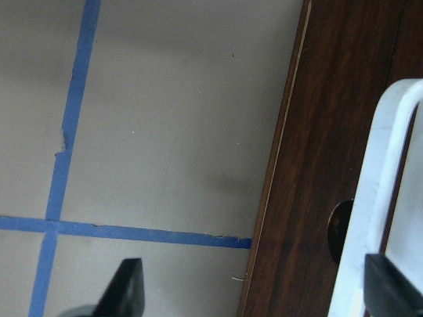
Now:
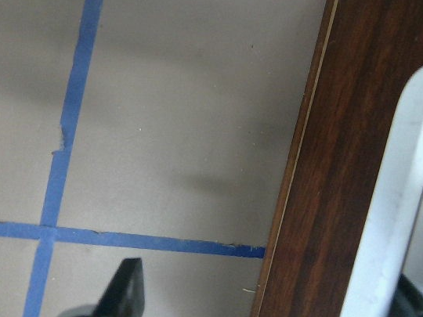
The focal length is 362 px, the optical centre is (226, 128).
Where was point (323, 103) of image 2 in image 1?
[298, 105]
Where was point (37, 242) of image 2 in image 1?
[43, 234]
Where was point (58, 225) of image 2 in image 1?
[61, 219]
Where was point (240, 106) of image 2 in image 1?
[223, 110]
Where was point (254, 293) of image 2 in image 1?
[242, 281]
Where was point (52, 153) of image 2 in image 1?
[55, 154]
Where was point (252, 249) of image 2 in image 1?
[239, 240]
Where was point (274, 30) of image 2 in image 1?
[253, 40]
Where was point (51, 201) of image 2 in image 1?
[54, 198]
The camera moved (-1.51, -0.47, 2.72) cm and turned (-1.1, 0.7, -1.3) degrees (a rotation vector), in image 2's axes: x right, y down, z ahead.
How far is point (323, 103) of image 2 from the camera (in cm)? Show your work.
In image 1: (298, 105)
Lens distortion: small
Without the rotation = (298, 105) rotated by (1.1, -0.7, 1.3) degrees = (294, 100)
Disparity in x = 294 - 323 = -29 px
Pixels from centre = 294 - 226 = 68 px
Depth = (focal length * move right - pixels from centre * move ahead) / disparity = (362 * (-1.51) - 68 * 2.72) / (-29) = (-546.62 - 184.96) / (-29) = -731.58 / (-29) = 25.2 cm
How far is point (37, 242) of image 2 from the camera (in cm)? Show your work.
In image 1: (43, 234)
Lens distortion: small
Without the rotation = (43, 234) rotated by (1.1, -0.7, 1.3) degrees = (36, 223)
Disparity in y = 223 - 242 = -19 px
Pixels from centre = 223 - 128 = 95 px
Depth = (focal length * move down - pixels from centre * move ahead) / disparity = (362 * (-0.47) - 95 * 2.72) / (-19) = (-170.14 - 258.4) / (-19) = -428.54 / (-19) = 22.6 cm
